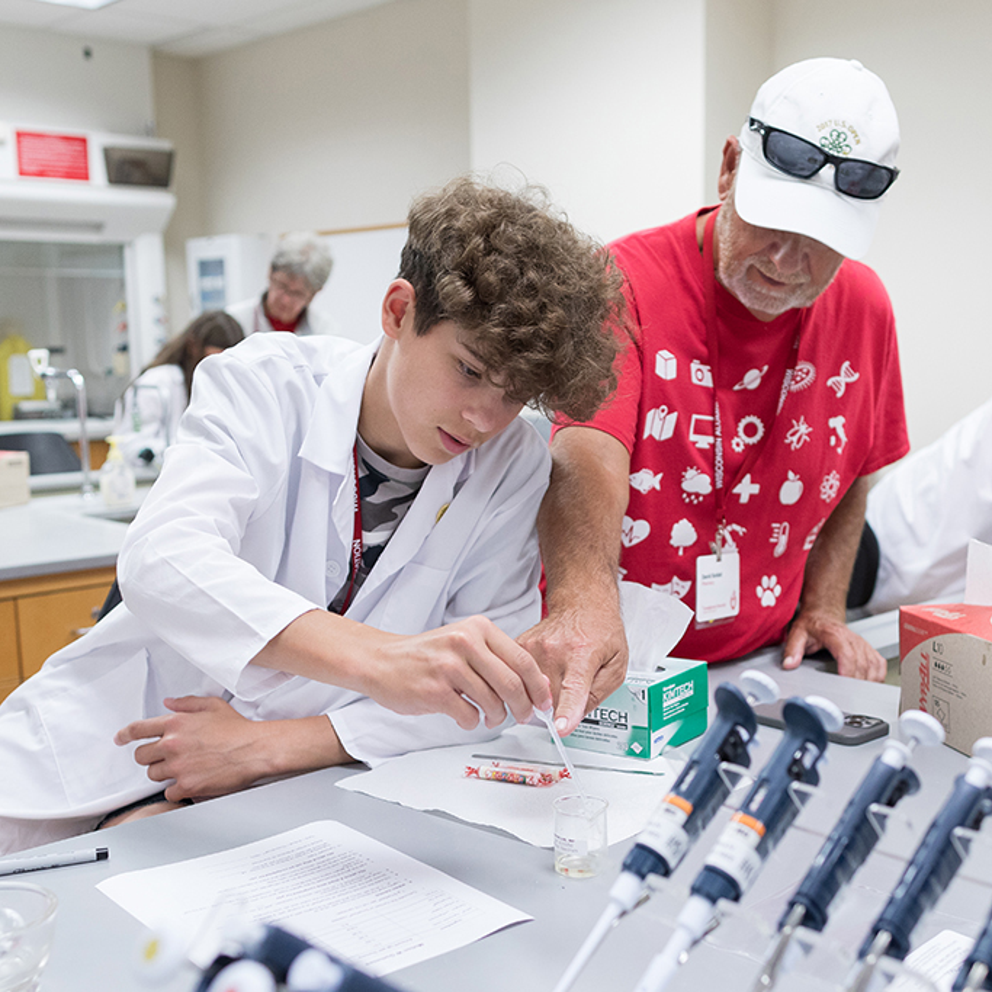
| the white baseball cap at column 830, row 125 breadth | 0.17 m |
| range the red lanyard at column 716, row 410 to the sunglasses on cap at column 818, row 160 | 0.29 m |
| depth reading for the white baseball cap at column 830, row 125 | 1.50 m |
